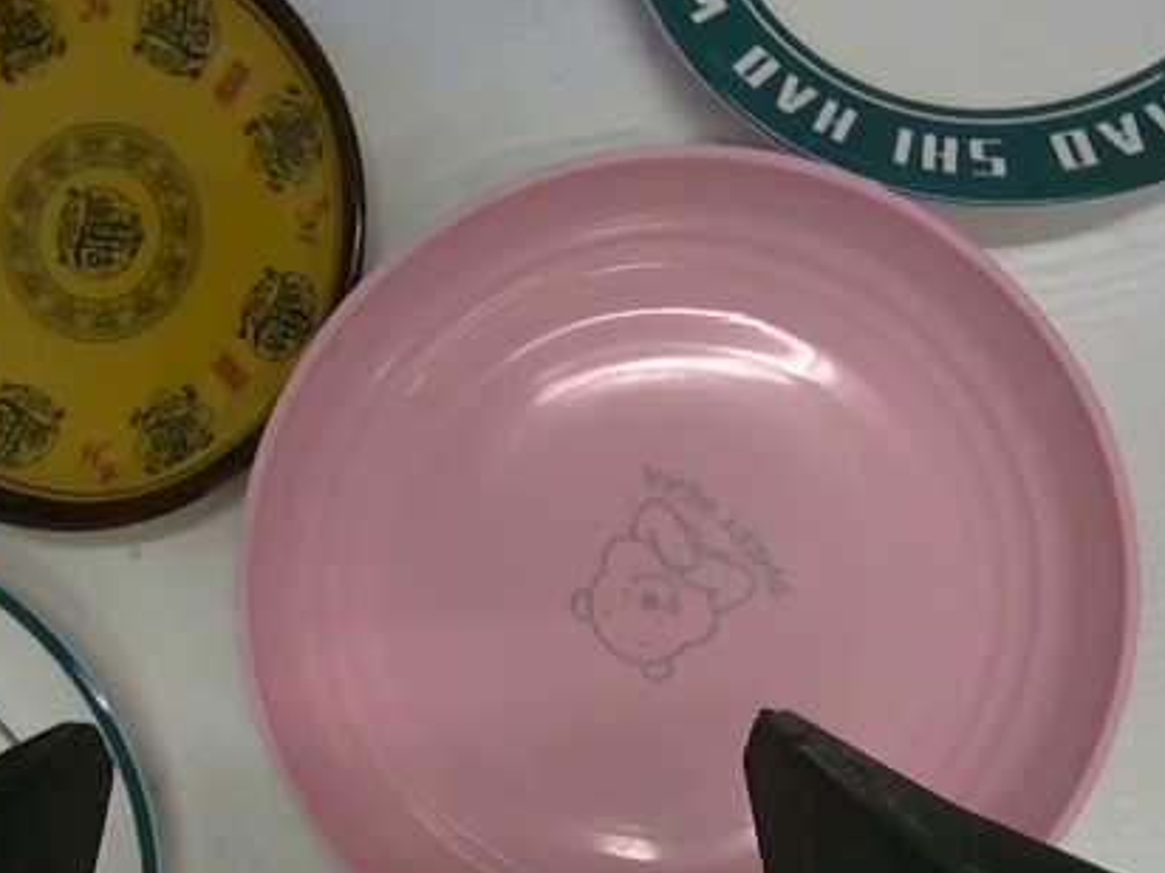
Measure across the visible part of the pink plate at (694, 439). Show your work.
Physical size ≈ 20.7 cm
Edges: (309, 818), (1051, 331)
Size in the image = √((1051 - 309)² + (818 - 331)²) = 888 px
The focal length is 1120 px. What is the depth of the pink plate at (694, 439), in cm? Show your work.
Distance from the camera = focal length · physical size / size in the image = 1120 · 20.7 / 888 = 26.1 cm
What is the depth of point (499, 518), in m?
0.283
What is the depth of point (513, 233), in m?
0.275
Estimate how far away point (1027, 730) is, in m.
0.267
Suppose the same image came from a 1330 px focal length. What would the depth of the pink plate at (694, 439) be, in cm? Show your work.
Distance from the camera = focal length · physical size / size in the image = 1330 · 20.7 / 888 = 31.0 cm
